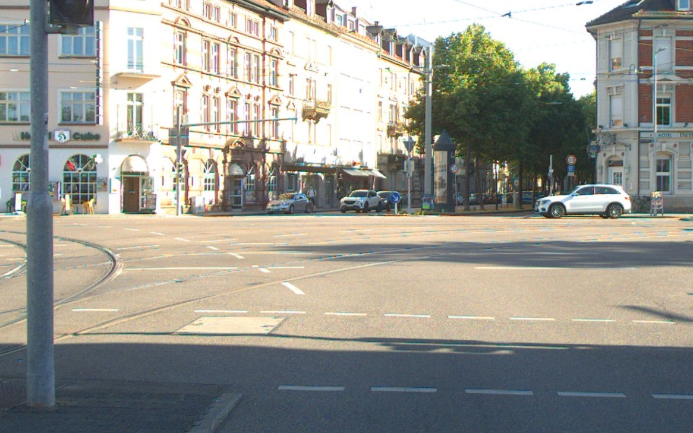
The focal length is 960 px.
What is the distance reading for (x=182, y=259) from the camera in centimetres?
1816

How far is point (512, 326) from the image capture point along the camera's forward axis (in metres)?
10.1

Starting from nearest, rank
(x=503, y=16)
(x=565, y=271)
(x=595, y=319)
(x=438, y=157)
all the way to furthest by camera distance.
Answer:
(x=595, y=319) → (x=565, y=271) → (x=503, y=16) → (x=438, y=157)

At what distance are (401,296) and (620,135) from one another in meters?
47.8

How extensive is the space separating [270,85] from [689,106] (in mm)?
32538

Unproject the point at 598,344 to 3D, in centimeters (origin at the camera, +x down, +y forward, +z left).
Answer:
(115, 895, -238)

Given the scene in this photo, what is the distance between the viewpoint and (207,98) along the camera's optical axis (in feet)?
218

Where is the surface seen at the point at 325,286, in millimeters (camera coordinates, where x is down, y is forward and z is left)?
(939, 13578, 279)

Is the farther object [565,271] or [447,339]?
[565,271]

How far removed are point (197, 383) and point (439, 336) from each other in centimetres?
293

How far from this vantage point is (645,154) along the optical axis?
56.3 metres

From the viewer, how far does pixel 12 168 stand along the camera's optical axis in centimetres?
5913

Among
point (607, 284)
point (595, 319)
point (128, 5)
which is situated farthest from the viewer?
point (128, 5)

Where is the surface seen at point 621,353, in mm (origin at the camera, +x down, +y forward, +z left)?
(1191, 8560, -2495)

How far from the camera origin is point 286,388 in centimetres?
719

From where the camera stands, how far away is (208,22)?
2591 inches

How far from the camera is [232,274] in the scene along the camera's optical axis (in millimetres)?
15405

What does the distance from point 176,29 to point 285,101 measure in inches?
664

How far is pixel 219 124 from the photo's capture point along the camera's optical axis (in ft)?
192

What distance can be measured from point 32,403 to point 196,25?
5990 centimetres

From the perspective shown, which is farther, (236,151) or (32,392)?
(236,151)

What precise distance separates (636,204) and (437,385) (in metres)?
40.7

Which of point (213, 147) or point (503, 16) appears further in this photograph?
point (213, 147)
